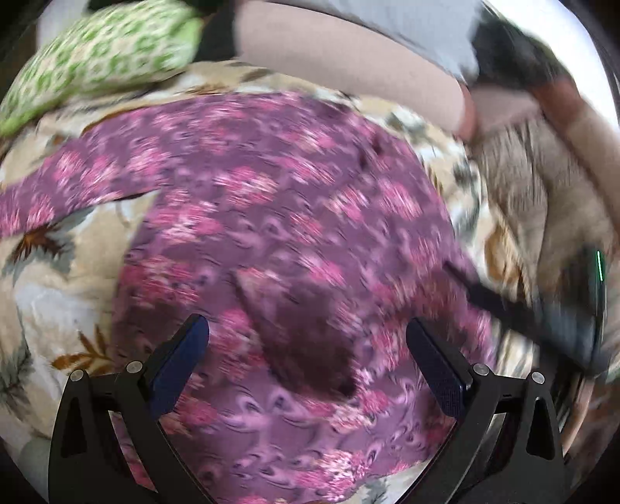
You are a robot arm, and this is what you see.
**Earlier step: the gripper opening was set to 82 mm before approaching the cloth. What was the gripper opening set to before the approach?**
82 mm

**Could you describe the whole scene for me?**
A purple garment with pink flowers is spread out on a beige, leaf-patterned cover. A green and white patterned item sits at the upper left, and the two dark fingers of a gripper reach in from the bottom. The right side holds blurry dark and brownish things.

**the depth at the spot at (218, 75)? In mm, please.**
357

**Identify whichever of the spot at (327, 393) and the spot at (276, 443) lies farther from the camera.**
spot at (327, 393)

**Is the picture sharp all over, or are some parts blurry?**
Some parts are blurry, especially toward the upper right side.

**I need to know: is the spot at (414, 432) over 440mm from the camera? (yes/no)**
no

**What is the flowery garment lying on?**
It is lying on a beige cover with a leaf pattern.

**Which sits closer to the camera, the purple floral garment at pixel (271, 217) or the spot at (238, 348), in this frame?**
spot at (238, 348)

